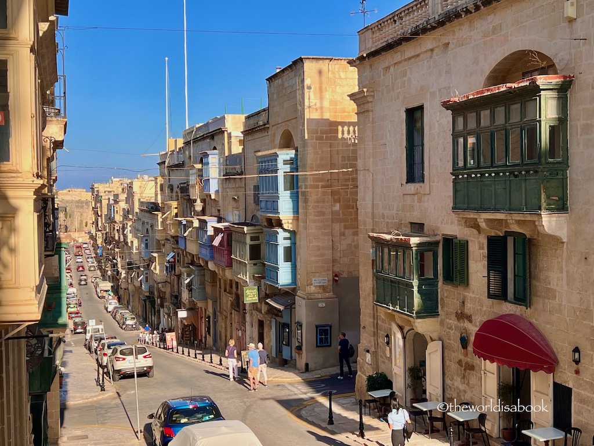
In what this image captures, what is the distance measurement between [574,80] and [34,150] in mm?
9598

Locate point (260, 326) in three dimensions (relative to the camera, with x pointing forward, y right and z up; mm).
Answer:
(33656, -1769, -4943)

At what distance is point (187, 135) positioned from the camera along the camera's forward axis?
2042 inches

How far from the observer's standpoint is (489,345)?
14773mm

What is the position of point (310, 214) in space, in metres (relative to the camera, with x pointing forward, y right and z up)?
(27.56, 0.54, 0.33)

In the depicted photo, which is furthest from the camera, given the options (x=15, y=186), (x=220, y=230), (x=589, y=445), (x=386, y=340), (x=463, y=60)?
(x=220, y=230)

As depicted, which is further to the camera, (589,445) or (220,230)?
(220,230)

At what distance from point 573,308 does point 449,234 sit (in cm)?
450

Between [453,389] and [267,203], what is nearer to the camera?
[453,389]

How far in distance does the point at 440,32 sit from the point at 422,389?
9.49 meters

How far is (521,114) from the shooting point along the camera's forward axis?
1341cm

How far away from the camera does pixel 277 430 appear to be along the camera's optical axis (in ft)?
60.1

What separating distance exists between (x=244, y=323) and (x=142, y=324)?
4026cm

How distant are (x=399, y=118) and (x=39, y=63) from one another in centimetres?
1109

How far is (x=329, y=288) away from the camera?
27.8m

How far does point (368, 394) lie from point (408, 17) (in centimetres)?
1073

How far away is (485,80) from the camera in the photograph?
15703mm

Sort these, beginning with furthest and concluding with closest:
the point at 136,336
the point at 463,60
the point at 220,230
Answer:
the point at 136,336
the point at 220,230
the point at 463,60

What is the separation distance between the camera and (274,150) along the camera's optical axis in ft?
93.0

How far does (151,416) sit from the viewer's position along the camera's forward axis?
1725cm

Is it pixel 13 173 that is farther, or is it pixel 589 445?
pixel 589 445

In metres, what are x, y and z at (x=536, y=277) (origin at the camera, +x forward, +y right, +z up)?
(14.19, 4.85, -1.11)

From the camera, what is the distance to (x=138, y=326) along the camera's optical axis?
2660 inches
